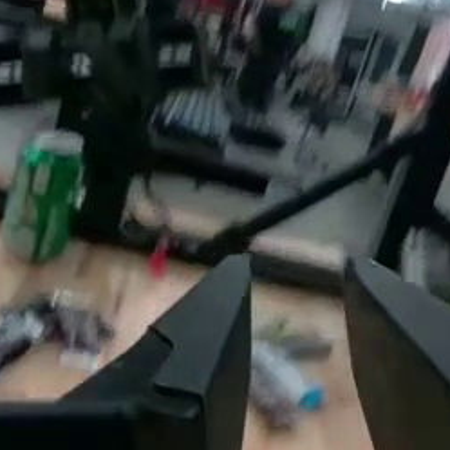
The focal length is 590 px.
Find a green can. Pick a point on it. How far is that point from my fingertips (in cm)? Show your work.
Where the fingertips would meet: at (301, 281), depth ≈ 11.0 cm
Green can: at (44, 201), depth ≈ 56.1 cm
Forward = object depth − fingertip depth = 56.1 − 11.0 = 45.1 cm
Right of the fingertips ≈ -20.5 cm
Down from the fingertips ≈ 0.3 cm
Distance = √(forward² + right² + down²) = √(45.1² + (-20.5)² + 0.3²) = 49.5 cm
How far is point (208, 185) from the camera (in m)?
1.03
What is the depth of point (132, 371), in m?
0.06
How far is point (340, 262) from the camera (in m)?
0.81
